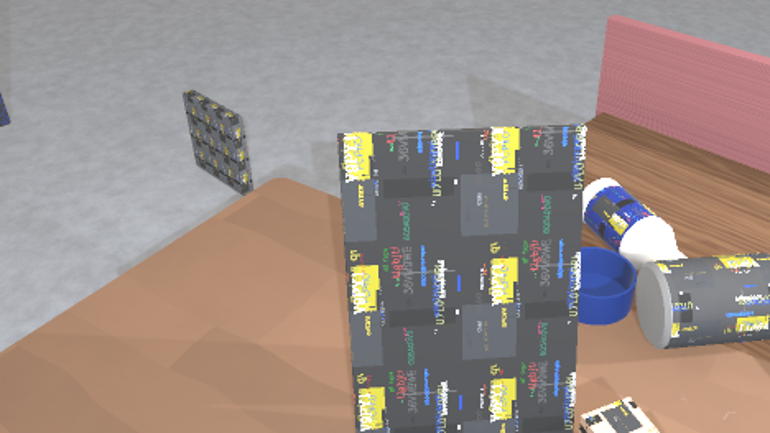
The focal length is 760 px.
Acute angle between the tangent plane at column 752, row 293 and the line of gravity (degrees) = 47 degrees
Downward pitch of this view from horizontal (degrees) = 35 degrees
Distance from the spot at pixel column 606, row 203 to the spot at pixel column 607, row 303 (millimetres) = 126 millimeters
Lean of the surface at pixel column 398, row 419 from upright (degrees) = 14 degrees
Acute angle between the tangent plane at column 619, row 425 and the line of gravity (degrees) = 90 degrees
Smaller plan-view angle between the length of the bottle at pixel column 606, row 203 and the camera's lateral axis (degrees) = 69 degrees
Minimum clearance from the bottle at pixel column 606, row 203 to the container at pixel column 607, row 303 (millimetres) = 12 millimeters
